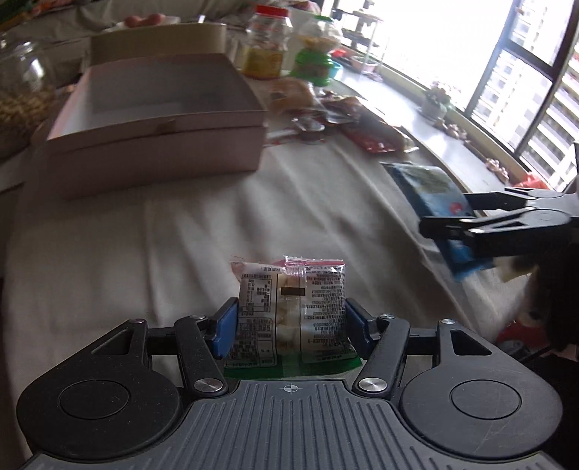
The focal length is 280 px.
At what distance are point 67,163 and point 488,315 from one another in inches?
15.87

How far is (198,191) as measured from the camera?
0.769 ft

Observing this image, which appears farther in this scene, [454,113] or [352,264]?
[454,113]

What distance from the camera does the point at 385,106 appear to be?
2.21 metres

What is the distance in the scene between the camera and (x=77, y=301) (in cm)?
14.4

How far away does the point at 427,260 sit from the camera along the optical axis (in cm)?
24.0

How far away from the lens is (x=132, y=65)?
0.28 metres

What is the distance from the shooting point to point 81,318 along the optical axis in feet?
0.45

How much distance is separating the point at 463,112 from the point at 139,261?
3.07 meters

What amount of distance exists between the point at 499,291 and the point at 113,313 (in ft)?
1.15

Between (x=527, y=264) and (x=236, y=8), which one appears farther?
(x=236, y=8)

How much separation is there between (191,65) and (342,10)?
367.8 centimetres

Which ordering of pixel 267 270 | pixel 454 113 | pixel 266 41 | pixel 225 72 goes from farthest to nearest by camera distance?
pixel 454 113
pixel 266 41
pixel 225 72
pixel 267 270

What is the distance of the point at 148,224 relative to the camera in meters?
0.20

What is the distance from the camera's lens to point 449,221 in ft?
0.62

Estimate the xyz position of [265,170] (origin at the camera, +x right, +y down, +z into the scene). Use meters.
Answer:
(-0.024, -0.064, 0.274)

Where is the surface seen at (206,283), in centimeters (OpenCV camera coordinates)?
(-5.6, 3.2, 18.0)

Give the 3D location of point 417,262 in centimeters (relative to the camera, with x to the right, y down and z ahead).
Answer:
(11.8, 2.5, 23.6)

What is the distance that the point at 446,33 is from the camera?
6.544 feet

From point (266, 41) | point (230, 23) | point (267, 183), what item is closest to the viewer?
point (267, 183)

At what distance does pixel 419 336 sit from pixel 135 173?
24.1 centimetres

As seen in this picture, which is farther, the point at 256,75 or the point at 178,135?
the point at 256,75

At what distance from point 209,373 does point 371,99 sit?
8.732 feet
